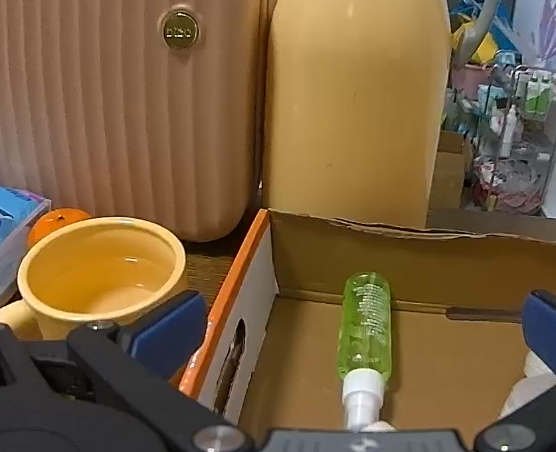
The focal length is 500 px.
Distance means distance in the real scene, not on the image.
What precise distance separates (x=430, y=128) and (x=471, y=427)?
0.215 meters

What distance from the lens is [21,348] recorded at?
0.291ft

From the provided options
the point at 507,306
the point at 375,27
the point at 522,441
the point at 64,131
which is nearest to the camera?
the point at 522,441

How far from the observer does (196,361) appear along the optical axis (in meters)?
0.205

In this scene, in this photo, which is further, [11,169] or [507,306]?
[11,169]

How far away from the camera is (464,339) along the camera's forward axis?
0.316m

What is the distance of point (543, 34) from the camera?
6.324ft

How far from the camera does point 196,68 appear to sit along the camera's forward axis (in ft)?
1.054

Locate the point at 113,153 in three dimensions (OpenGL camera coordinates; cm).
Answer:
(-12.7, 5.2, -36.3)

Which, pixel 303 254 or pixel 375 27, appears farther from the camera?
pixel 303 254

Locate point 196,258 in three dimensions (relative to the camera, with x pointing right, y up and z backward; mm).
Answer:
(-65, -26, -393)

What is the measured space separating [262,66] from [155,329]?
0.269 m

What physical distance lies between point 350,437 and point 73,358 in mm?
59

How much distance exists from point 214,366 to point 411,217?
218mm

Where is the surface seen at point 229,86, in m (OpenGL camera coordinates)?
(-0.035, 0.094, -0.328)

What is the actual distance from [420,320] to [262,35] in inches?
9.06

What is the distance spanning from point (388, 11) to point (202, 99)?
5.45 inches

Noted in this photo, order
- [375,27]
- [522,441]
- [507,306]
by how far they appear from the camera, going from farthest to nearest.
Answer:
[507,306] > [375,27] > [522,441]

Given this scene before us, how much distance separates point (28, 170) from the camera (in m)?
0.383

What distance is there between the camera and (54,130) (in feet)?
1.183

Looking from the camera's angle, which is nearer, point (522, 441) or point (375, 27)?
point (522, 441)

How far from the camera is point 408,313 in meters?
0.340

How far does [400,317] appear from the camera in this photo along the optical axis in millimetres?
337
